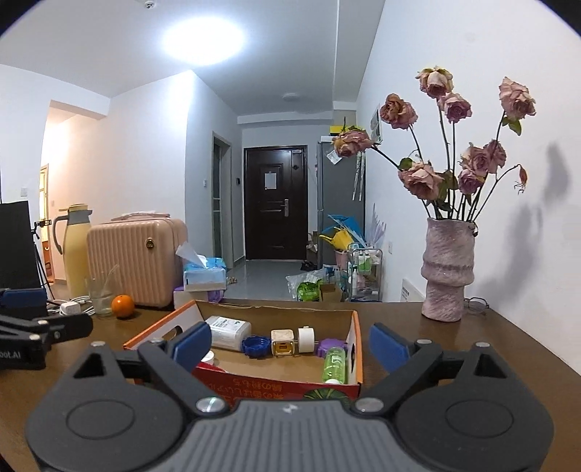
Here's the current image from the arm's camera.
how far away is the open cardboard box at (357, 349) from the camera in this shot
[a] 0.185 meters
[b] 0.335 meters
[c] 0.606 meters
b
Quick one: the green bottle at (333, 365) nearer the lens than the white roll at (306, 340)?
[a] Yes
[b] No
a
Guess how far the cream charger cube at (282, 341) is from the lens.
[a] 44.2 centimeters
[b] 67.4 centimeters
a
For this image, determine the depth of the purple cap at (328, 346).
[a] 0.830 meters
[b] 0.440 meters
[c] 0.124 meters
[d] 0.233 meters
b
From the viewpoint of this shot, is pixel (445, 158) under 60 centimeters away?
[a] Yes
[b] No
b
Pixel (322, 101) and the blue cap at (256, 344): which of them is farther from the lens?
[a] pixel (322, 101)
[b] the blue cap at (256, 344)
a
